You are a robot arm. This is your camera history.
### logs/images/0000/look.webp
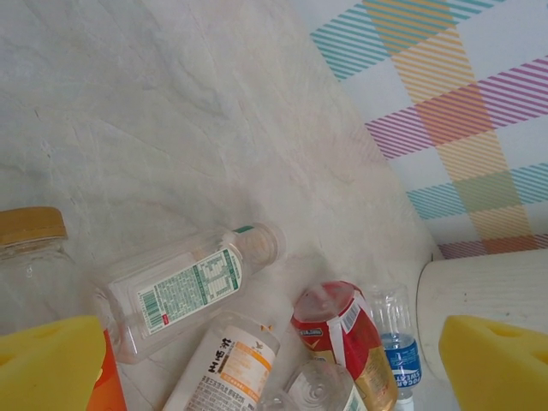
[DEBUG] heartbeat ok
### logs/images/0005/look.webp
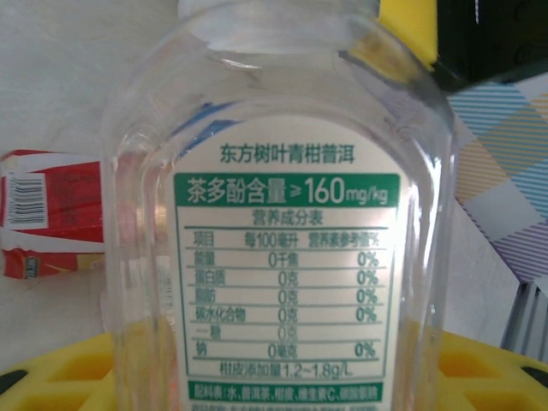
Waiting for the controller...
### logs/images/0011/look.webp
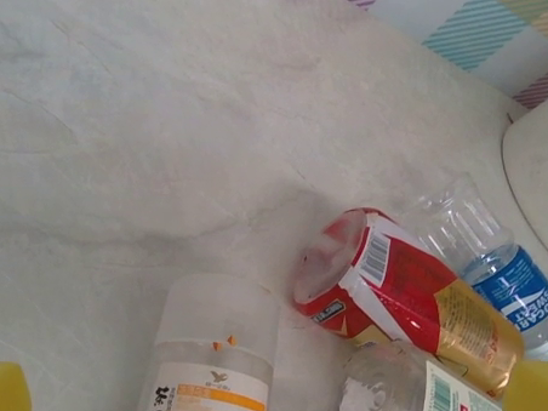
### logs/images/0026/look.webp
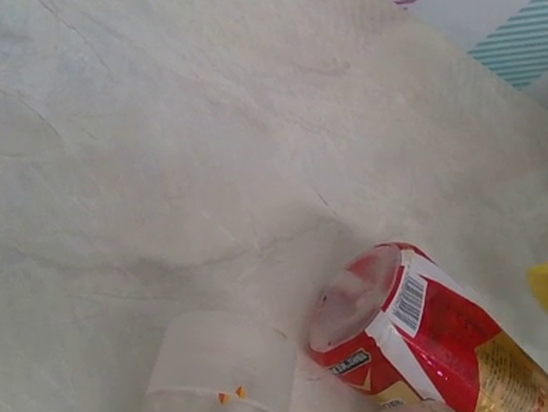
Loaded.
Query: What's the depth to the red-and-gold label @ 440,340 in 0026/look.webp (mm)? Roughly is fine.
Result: 257 mm.
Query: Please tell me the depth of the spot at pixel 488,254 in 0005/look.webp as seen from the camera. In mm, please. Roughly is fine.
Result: 556 mm.
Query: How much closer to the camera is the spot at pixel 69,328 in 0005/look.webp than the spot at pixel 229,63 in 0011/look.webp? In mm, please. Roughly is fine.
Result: 156 mm.
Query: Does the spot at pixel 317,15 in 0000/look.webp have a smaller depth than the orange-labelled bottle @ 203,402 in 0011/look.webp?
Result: No.
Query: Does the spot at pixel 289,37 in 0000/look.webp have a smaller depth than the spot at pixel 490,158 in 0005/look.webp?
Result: Yes.
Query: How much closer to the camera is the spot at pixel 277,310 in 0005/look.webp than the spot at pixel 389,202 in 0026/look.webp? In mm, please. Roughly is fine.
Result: 338 mm.
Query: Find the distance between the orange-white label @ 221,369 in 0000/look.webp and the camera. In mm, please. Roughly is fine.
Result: 228 mm.
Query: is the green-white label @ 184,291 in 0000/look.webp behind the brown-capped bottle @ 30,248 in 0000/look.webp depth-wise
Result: Yes.
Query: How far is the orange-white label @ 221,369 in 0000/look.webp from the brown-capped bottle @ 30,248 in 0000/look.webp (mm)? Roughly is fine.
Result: 140 mm.
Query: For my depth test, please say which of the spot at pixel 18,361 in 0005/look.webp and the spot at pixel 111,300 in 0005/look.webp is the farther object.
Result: The spot at pixel 111,300 in 0005/look.webp.
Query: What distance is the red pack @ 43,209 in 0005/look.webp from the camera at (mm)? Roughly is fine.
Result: 176 mm.
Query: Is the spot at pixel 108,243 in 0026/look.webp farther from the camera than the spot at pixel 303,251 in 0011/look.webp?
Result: No.
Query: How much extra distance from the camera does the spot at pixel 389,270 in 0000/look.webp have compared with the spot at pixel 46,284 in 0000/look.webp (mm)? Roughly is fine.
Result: 335 mm.
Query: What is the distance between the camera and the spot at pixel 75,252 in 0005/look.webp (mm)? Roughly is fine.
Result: 191 mm.
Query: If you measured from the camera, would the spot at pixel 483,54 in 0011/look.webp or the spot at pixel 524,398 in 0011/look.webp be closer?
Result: The spot at pixel 524,398 in 0011/look.webp.
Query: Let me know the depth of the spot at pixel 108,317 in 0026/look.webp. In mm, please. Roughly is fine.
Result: 240 mm.
